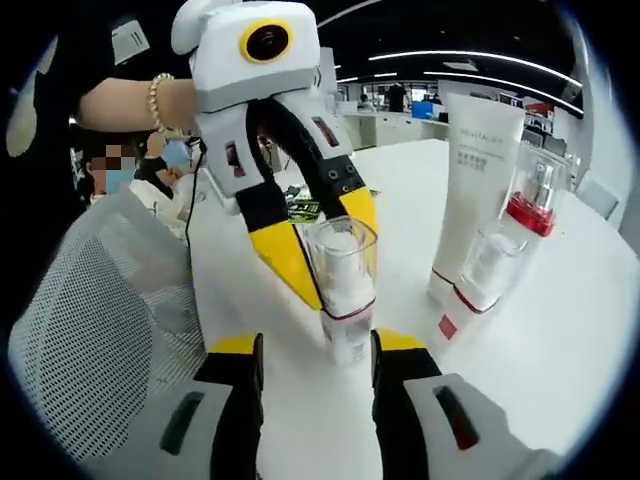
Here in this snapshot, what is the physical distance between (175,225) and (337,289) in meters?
0.778

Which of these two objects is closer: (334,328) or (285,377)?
(334,328)

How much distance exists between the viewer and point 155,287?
0.755ft

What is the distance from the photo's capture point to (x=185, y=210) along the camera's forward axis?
0.768 m

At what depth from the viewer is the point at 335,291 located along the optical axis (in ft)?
0.311

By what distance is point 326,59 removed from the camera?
3424mm

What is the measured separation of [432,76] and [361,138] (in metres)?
3.276

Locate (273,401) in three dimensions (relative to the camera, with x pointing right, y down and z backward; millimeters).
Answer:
(-35, 128, -130)

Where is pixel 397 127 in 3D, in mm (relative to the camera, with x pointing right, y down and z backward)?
(1055, -1490, -2352)

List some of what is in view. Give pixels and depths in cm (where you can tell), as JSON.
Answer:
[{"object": "red collar", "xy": [532, 215]}, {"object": "table", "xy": [560, 330]}, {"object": "red label", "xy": [448, 326], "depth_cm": 11.0}, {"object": "tall white tube", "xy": [475, 180], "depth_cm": 11.4}]

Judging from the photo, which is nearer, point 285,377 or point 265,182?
point 265,182

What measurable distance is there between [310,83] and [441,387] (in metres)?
0.177

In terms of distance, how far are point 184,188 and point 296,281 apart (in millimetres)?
1743

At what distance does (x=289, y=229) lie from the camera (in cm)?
9.8

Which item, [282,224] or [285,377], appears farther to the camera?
[285,377]

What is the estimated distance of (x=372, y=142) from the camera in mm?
3516

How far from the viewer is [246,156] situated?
0.102m

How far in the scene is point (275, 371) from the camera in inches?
6.06
